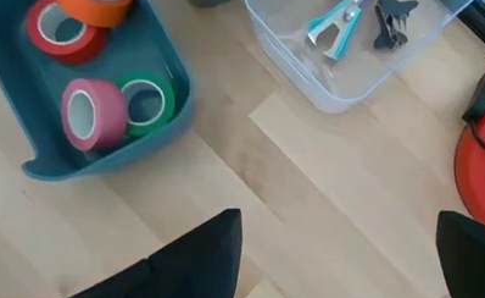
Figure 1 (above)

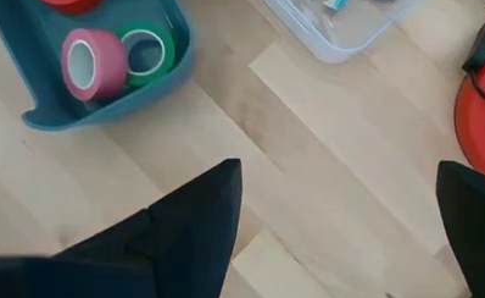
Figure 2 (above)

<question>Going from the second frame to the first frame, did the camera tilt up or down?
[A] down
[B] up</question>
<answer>[B]</answer>
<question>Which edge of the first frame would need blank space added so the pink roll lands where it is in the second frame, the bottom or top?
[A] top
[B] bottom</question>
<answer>[B]</answer>
